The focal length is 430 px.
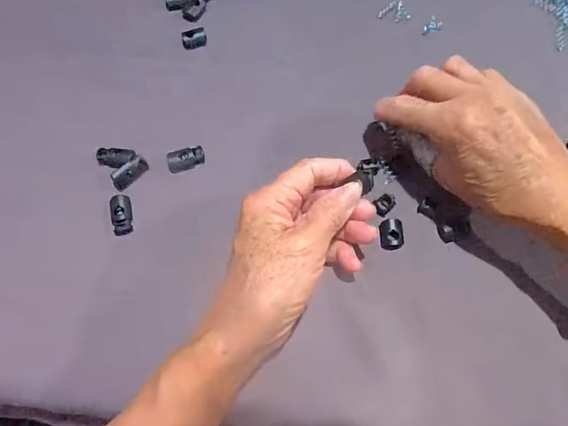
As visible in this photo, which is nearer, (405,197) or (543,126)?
(543,126)

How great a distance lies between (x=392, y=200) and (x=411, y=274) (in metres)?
0.056

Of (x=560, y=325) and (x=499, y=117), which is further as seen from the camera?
(x=560, y=325)

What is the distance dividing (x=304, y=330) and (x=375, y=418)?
2.73 inches

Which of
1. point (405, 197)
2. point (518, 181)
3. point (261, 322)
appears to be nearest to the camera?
point (261, 322)

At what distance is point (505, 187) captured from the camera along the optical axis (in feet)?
0.842

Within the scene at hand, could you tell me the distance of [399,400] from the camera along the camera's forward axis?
10.98 inches

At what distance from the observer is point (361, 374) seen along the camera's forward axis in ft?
0.923

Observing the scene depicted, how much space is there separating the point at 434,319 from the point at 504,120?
13.8cm

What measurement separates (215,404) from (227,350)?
0.035m

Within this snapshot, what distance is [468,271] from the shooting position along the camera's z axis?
308 mm

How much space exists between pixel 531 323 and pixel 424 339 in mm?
73

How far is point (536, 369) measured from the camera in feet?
0.945

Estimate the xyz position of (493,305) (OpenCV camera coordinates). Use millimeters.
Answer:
(146, 65, 301)

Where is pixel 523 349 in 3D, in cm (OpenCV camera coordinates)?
(16.2, 9.2, 29.2)

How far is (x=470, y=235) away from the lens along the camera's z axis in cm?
31.3

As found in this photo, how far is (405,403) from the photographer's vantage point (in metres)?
0.279

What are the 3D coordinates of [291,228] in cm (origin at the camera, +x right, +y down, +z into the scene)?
(0.4, 0.9, 25.4)

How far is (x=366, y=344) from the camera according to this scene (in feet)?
0.949

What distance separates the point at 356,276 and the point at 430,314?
57 mm

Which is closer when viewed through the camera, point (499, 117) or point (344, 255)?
point (499, 117)

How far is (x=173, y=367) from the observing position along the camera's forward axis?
0.757 ft

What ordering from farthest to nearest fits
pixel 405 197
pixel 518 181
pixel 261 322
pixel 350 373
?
pixel 405 197 > pixel 350 373 > pixel 518 181 > pixel 261 322
